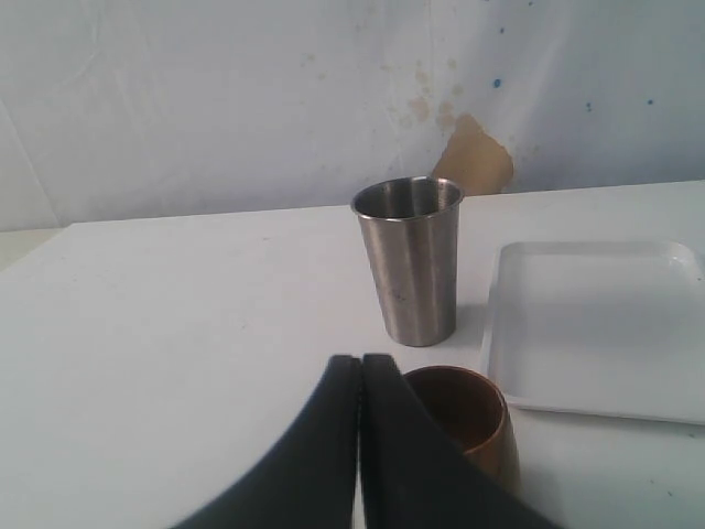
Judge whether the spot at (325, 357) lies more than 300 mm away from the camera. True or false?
True
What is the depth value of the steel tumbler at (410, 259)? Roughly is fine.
Its depth is about 382 mm.
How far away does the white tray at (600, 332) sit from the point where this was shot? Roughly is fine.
It's 418 mm away.
